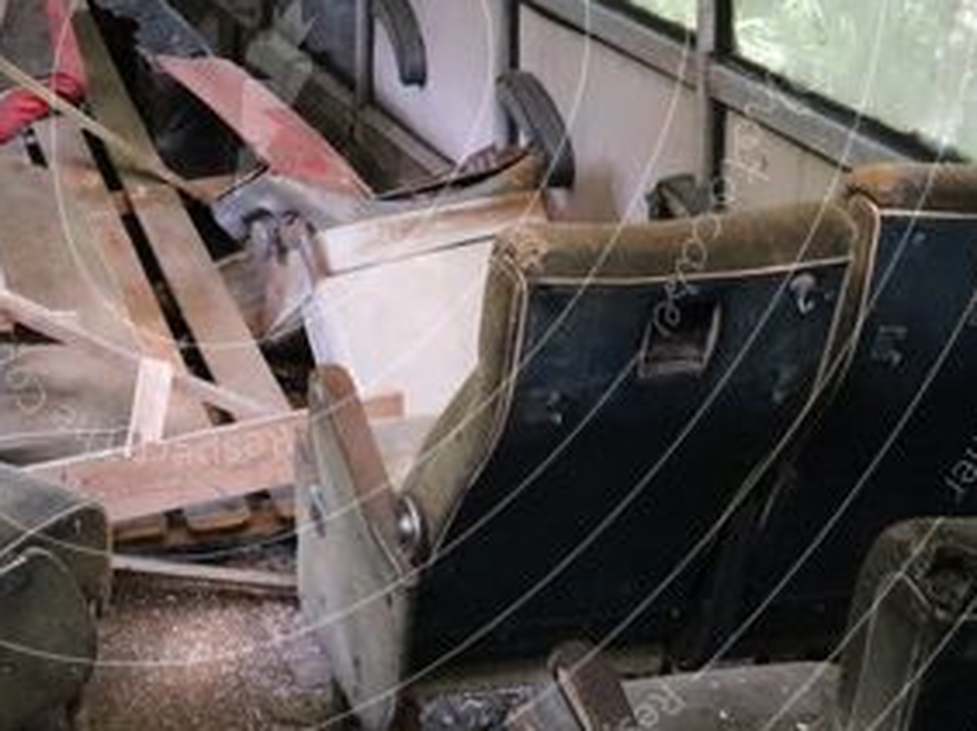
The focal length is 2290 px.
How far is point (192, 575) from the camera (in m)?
4.363
